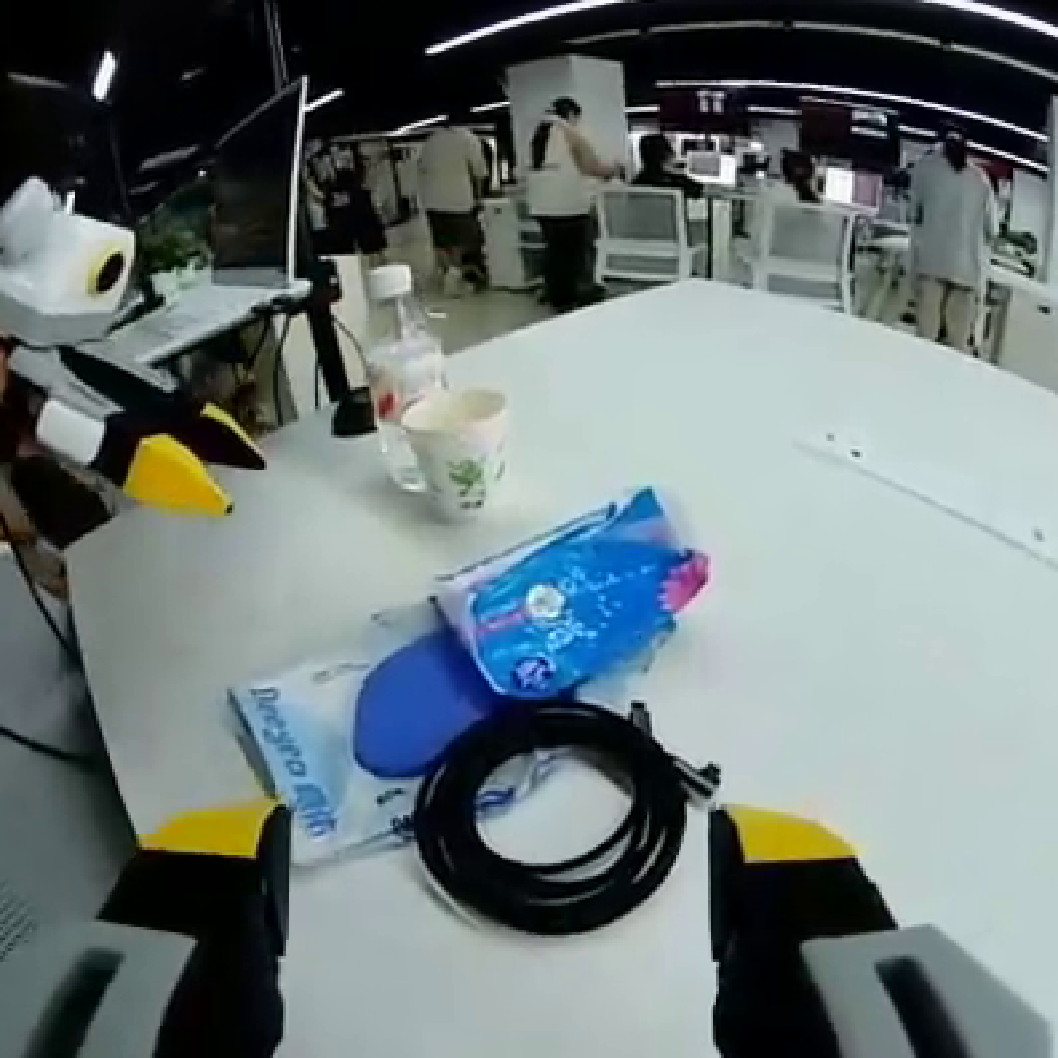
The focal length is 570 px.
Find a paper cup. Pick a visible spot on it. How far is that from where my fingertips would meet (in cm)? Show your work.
Where the fingertips would meet: pixel (531, 774), depth ≈ 12.8 cm
Paper cup: pixel (455, 431), depth ≈ 35.7 cm
Forward = object depth - fingertip depth = 35.7 - 12.8 = 22.9 cm
Right of the fingertips ≈ -3.0 cm
Down from the fingertips ≈ -12.8 cm
Straight-line distance = √(forward² + right² + down²) = √(22.9² + (-3.0)² + (-12.8)²) = 26.4 cm
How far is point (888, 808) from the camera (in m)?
0.20
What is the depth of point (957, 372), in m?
0.59
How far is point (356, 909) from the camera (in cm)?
19.9
